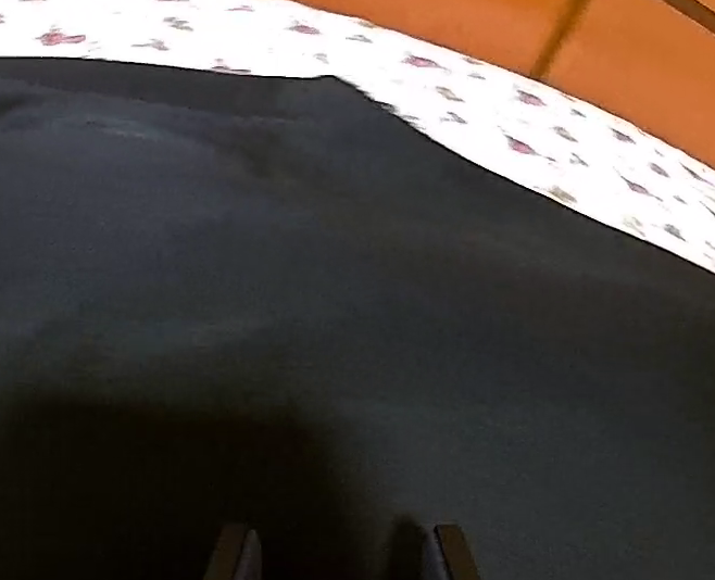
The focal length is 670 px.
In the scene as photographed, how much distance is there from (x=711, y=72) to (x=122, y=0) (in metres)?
0.58

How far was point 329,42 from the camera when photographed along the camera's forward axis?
449 mm

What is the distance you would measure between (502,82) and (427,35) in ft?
0.31

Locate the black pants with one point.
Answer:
(138,300)

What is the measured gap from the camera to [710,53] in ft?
2.01

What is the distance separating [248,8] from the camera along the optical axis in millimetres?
455

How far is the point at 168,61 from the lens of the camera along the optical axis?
13.44 inches

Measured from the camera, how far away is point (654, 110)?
0.65 m

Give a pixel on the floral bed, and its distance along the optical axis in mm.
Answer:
[627,137], 555 mm

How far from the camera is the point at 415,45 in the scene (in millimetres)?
523

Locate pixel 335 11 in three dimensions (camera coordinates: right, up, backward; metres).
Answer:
(-0.018, 0.245, -0.550)

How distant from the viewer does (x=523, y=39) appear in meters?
0.59

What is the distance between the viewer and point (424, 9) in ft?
1.84

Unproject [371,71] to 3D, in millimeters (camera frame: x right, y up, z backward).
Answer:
(10, 148, -433)

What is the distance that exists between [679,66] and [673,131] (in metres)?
0.08
